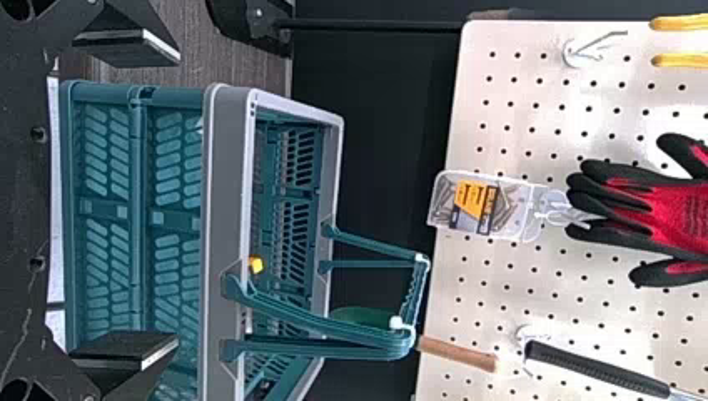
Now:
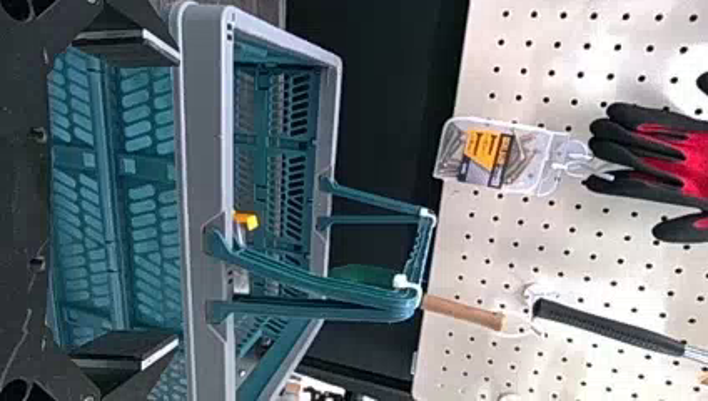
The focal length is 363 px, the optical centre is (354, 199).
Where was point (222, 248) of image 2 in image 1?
[238, 291]
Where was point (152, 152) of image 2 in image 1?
[180, 207]
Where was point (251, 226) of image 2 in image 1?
[256, 269]
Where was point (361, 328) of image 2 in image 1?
[359, 371]
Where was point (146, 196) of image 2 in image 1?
[171, 244]
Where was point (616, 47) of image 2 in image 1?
[588, 109]
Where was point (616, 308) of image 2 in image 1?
[606, 350]
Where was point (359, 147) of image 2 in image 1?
[358, 194]
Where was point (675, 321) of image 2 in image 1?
[662, 363]
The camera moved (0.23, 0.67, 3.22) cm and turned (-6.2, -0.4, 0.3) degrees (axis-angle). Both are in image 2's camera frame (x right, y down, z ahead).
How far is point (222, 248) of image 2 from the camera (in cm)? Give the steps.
Same point in image 1: (238, 291)
Lens distortion: small
Corrected for the turn = (238, 291) rotated by (6.2, 0.4, -0.3) degrees = (244, 251)
Parallax in x = 244 - 222 = 22 px
Pixels from centre = 244 - 354 = -110 px
Depth = (focal length × move right - pixels from centre × move ahead) / parallax = (363 × 0.23 - (-110) × 3.22) / 22 = (83.49 - (-354.2)) / 22 = 437.69 / 22 = 19.9 cm
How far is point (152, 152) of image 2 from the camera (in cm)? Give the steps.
Same point in image 1: (180, 207)
Lens distortion: small
Corrected for the turn = (180, 207) rotated by (6.2, 0.4, -0.3) degrees = (182, 169)
Parallax in x = 182 - 152 = 30 px
Pixels from centre = 182 - 354 = -172 px
Depth = (focal length × move right - pixels from centre × move ahead) / parallax = (363 × 0.23 - (-172) × 3.22) / 30 = (83.49 - (-553.84)) / 30 = 637.33 / 30 = 21.2 cm
